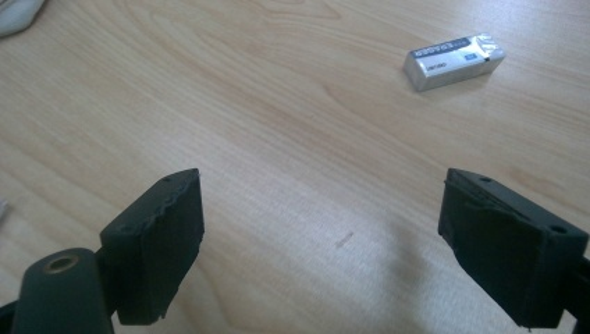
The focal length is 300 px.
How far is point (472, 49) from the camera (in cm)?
14.5
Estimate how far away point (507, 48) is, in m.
0.16
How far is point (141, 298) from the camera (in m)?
0.06
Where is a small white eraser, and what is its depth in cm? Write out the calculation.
Location: (454, 60)
Edge pixels: (406, 74), (500, 48)
Span in pixels = sqrt((500 - 406)**2 + (74 - 48)**2) = 98 px
True span ~ 4.5 cm
Depth = focal length * true span / span in pixels = 300 * 4.5 / 98 = 13.8 cm
